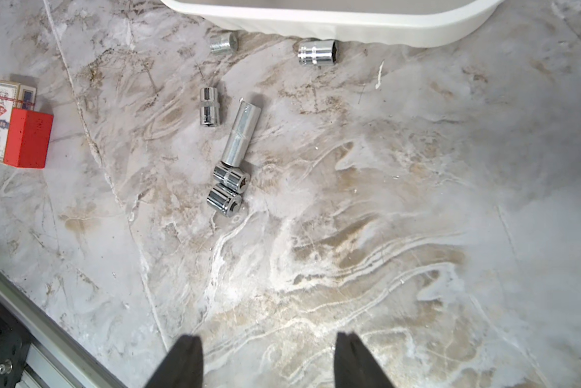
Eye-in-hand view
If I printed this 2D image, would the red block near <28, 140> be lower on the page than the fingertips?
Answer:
No.
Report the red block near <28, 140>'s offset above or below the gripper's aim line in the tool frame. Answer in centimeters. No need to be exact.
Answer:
Move the gripper 6 centimeters down.
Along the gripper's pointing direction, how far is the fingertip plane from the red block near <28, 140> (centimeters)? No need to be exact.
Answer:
28 centimeters ahead.
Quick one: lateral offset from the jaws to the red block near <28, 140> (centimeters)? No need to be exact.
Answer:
Should be 27 centimeters to the left.
